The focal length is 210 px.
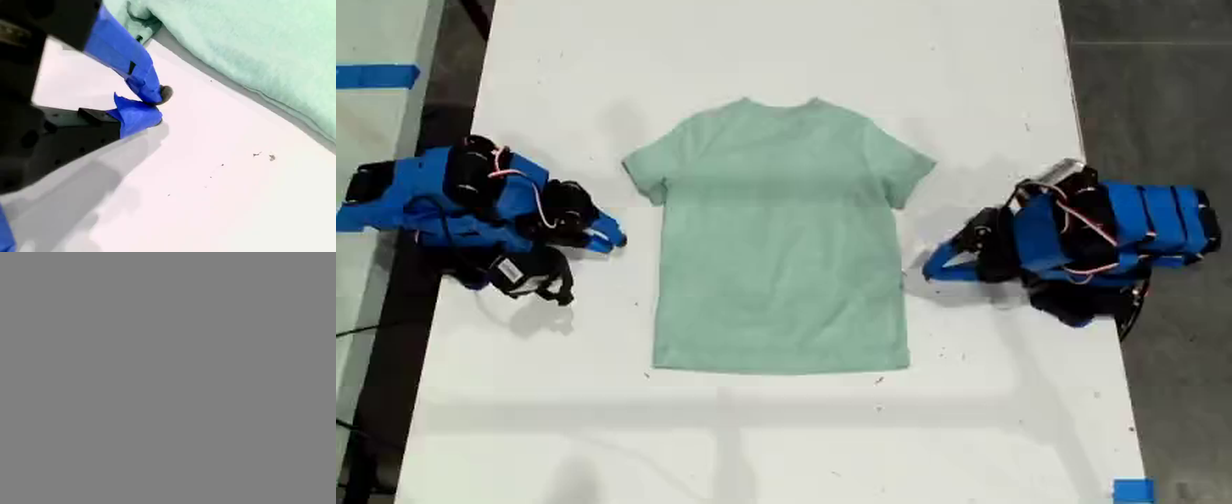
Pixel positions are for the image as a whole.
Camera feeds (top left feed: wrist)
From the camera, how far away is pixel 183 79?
6.03 inches

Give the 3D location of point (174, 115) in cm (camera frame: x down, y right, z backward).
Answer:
(-0.9, 0.3, -14.2)

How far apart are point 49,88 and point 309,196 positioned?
200 millimetres

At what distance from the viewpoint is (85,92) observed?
0.166 metres

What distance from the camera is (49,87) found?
176 millimetres

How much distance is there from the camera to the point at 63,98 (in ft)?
0.546

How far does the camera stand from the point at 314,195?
103mm

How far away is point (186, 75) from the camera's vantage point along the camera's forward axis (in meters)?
0.155

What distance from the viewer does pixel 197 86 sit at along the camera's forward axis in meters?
0.149

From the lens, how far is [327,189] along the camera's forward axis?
0.103m

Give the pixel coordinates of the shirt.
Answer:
(262,47)

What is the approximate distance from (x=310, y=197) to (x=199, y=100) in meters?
0.083

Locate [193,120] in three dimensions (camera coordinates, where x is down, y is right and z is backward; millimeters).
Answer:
(-6, 15, -137)
